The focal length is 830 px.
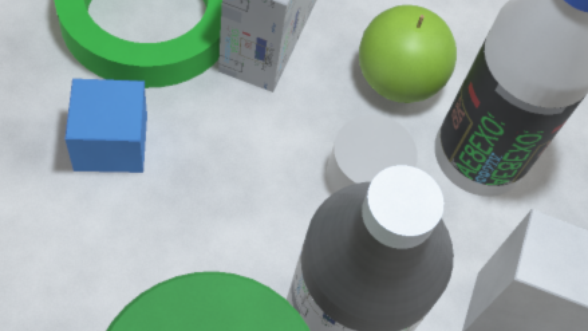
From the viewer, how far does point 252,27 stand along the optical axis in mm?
482

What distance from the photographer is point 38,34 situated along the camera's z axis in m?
0.534

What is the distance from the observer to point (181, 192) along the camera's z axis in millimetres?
493

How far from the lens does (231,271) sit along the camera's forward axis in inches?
18.66

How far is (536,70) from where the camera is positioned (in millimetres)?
402

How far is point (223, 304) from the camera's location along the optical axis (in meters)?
0.308
